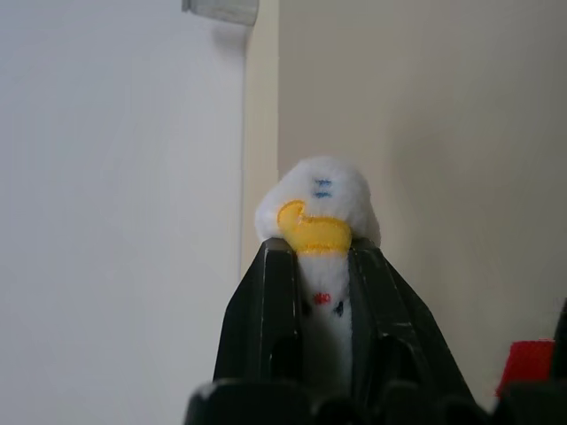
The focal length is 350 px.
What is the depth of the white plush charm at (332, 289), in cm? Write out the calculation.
Physical size: about 5.1 cm
Edges: (300, 161), (351, 361)
Size in the image = sqrt((351 - 300)^2 + (361 - 161)^2) = 206 px
Depth = focal length * physical size / size in the image = 350 * 5.1 / 206 = 8.7 cm
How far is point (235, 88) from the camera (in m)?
0.624
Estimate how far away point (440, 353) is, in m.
0.061
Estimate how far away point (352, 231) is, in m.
0.084
